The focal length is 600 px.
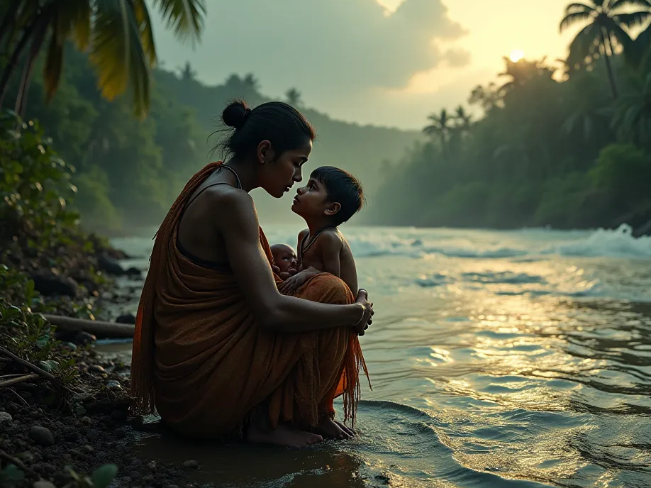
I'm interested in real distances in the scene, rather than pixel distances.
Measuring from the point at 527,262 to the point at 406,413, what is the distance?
11392mm

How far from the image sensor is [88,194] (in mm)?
38112

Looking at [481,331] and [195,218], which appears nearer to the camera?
[195,218]

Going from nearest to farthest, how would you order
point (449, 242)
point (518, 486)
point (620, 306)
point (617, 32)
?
1. point (518, 486)
2. point (620, 306)
3. point (449, 242)
4. point (617, 32)

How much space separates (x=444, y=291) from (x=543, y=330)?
329cm

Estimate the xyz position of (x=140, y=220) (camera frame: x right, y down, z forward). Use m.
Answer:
(-16.31, -2.03, 53.47)

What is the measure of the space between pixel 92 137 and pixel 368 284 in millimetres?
40423

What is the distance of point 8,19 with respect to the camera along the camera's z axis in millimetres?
8668

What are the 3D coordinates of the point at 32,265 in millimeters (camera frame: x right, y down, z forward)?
(-3086, 228, 6382)

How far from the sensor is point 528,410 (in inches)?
115

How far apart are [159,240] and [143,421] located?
834 mm

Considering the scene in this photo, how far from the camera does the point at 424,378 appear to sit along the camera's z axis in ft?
12.1

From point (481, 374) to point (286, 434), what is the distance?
1743 mm

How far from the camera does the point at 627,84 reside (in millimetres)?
34191

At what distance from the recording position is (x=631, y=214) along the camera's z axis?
29.0 metres

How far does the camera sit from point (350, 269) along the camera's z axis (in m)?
2.97

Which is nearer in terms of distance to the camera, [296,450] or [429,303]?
[296,450]

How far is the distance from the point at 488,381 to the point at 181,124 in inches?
2417

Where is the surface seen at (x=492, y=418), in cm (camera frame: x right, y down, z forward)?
(78, 81, 281)

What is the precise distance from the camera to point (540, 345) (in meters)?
4.69

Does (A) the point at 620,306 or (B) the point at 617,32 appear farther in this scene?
(B) the point at 617,32

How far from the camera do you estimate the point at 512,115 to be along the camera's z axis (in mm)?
51164

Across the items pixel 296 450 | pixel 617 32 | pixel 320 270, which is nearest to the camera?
pixel 296 450
